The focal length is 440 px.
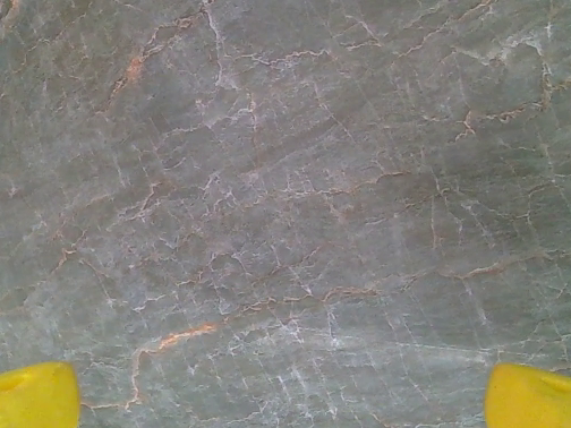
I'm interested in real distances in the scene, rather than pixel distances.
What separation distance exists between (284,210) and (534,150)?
12.2 centimetres

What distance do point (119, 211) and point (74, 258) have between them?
0.213 ft

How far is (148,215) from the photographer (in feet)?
0.937

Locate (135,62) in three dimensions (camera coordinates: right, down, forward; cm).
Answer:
(-9.0, -9.1, 26.5)

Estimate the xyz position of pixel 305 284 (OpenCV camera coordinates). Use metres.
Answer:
(0.011, 0.040, 0.247)

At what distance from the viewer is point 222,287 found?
272mm

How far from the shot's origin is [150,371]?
31.7 centimetres

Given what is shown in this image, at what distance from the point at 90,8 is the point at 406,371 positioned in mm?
282

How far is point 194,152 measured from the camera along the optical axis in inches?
10.26

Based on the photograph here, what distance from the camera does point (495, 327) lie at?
8.22 inches

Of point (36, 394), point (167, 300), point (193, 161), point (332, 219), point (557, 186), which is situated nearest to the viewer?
point (36, 394)

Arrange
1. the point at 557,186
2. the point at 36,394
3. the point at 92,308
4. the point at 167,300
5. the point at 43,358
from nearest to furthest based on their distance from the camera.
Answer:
the point at 36,394
the point at 557,186
the point at 167,300
the point at 92,308
the point at 43,358

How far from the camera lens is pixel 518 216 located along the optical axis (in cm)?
19.5

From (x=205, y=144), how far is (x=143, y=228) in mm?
76

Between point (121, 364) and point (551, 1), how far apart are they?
0.337m

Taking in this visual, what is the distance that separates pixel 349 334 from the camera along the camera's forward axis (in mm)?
242

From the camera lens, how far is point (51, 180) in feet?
1.045

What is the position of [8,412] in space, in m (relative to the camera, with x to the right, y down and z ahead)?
(-0.045, 0.032, 0.070)

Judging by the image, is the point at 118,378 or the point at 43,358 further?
the point at 43,358

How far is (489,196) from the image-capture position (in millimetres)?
198

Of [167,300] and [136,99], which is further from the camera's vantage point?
[167,300]

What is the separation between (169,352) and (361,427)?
0.137m

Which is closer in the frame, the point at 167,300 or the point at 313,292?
the point at 313,292
